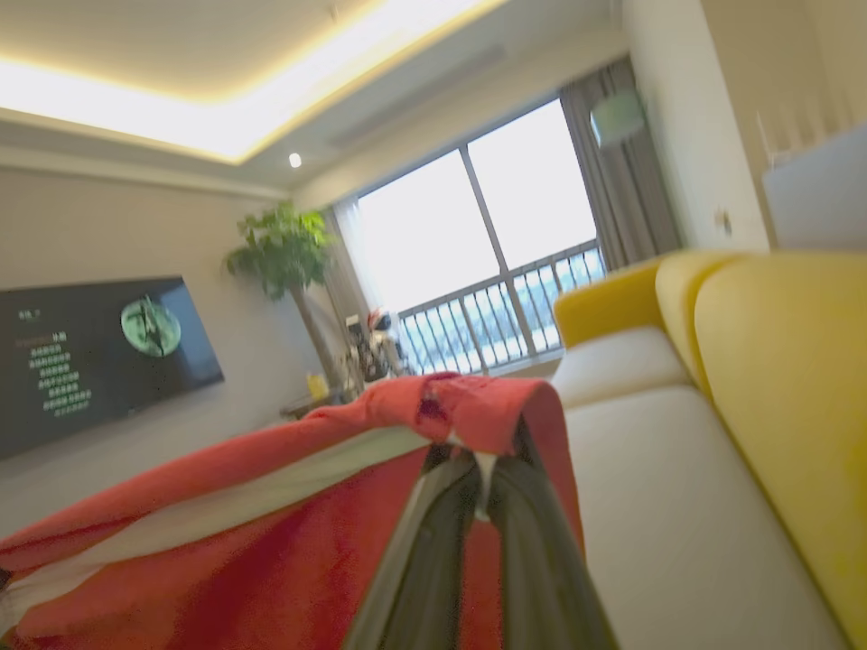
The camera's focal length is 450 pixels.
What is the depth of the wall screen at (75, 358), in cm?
201.3
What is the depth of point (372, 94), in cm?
282.4
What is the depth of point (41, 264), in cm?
199.2
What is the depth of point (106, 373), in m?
2.018
